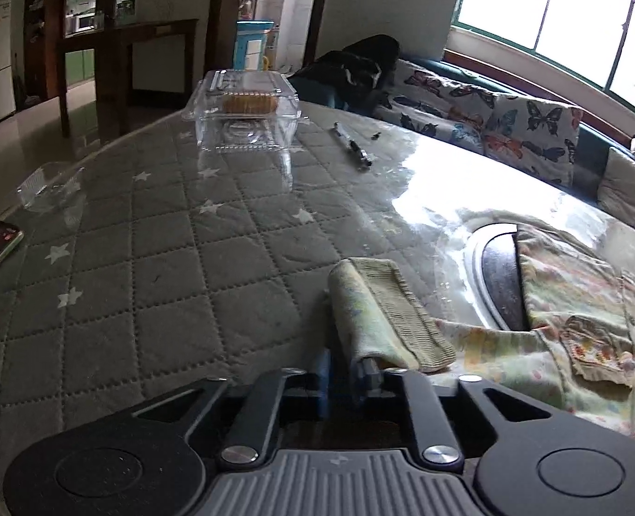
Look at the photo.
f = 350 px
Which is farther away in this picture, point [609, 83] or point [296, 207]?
point [609, 83]

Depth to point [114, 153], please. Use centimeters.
37.3

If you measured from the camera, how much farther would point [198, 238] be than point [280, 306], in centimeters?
4.1

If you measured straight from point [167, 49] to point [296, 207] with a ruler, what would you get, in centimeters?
274.9

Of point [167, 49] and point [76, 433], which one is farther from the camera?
point [167, 49]

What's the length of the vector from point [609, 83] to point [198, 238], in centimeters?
323.6

